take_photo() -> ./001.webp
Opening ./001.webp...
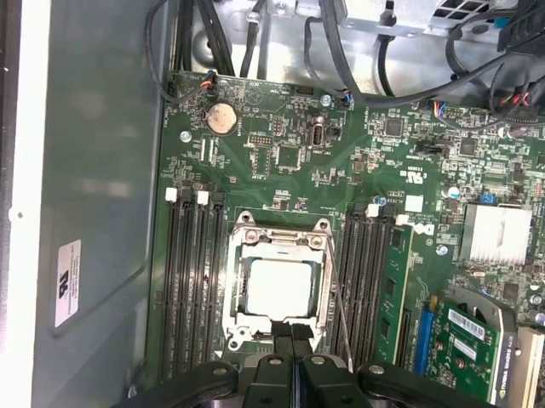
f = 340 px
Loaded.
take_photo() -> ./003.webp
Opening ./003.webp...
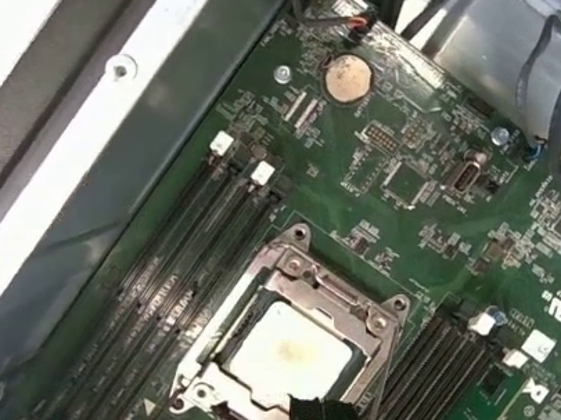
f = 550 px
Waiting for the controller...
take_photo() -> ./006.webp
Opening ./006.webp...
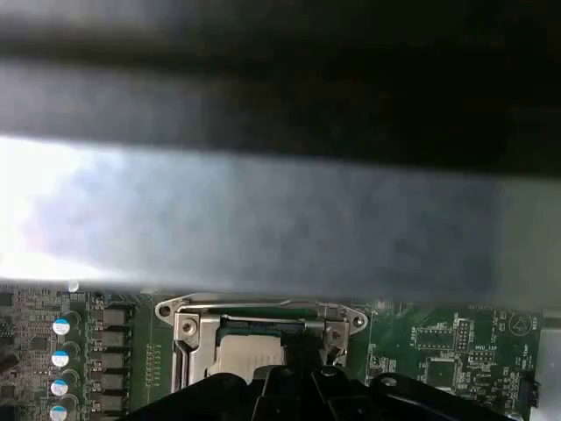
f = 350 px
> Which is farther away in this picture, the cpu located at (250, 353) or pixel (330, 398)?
The cpu located at (250, 353) is further away.
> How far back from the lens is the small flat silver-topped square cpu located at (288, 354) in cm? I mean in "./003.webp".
About 24 cm from the camera.
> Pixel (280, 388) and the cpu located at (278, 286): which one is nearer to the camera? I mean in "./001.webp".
The nearer one is pixel (280, 388).
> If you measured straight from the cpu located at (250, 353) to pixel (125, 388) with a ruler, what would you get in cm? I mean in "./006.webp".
Approximately 6 cm.
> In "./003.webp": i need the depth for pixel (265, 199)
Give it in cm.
That's 24 cm.
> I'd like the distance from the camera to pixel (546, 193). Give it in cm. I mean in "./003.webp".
25 cm.
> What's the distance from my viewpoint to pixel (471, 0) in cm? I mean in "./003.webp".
Roughly 26 cm from the viewpoint.
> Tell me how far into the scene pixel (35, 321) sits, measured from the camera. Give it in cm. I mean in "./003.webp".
Estimated at 22 cm.
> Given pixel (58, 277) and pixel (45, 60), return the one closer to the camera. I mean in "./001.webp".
Pixel (45, 60) is closest.
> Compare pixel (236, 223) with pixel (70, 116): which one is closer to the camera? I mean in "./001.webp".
Pixel (70, 116) is in front.
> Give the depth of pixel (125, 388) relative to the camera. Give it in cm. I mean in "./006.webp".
Depth: 17 cm.
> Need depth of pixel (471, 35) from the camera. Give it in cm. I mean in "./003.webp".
It's roughly 26 cm from the lens.
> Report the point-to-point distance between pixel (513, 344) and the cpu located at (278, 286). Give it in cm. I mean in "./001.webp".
Approximately 14 cm.
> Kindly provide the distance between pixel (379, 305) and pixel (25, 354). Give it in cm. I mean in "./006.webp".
Roughly 17 cm.
